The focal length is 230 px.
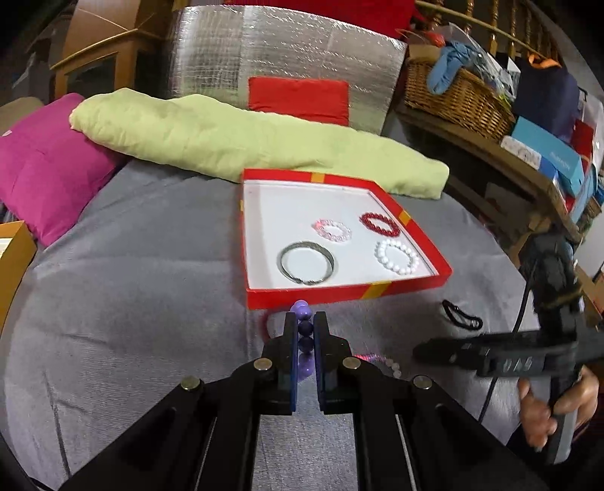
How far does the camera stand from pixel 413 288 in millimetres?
260

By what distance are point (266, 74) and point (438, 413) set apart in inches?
41.58

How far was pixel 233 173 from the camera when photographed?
1.253 ft

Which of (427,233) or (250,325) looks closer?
(250,325)

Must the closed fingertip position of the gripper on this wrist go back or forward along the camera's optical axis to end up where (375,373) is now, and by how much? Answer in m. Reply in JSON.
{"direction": "back", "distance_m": 0.057}

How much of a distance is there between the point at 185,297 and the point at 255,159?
0.279 metres

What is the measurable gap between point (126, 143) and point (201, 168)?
159 millimetres

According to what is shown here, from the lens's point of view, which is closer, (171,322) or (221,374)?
(221,374)

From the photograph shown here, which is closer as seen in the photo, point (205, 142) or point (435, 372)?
point (435, 372)

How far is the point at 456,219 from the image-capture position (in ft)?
1.646

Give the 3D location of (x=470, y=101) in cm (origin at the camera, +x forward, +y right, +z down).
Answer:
(47.7, 56.2, -52.5)

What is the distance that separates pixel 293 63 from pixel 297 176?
2.324 ft

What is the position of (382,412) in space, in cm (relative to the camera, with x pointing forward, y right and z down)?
(5.5, 2.4, 4.5)

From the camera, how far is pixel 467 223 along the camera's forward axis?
502 mm

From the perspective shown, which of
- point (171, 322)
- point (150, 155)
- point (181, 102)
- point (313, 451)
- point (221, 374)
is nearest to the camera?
point (313, 451)

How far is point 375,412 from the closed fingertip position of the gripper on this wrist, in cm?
7.9

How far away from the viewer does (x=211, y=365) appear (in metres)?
0.165

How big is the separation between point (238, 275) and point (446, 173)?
578 mm

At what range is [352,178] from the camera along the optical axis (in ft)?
1.420

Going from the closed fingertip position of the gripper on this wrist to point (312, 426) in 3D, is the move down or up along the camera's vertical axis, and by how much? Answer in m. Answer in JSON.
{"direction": "down", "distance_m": 0.093}

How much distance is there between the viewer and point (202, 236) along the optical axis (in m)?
0.277

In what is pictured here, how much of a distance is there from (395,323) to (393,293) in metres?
0.041

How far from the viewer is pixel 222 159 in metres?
0.361

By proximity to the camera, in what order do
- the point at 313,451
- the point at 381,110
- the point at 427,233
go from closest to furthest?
the point at 313,451 → the point at 427,233 → the point at 381,110

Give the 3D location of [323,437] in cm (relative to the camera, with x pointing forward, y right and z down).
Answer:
(13.8, 1.7, 13.7)

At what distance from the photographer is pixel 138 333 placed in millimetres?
166

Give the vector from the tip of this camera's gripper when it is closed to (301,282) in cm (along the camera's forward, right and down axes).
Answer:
(11.6, 0.1, -1.0)
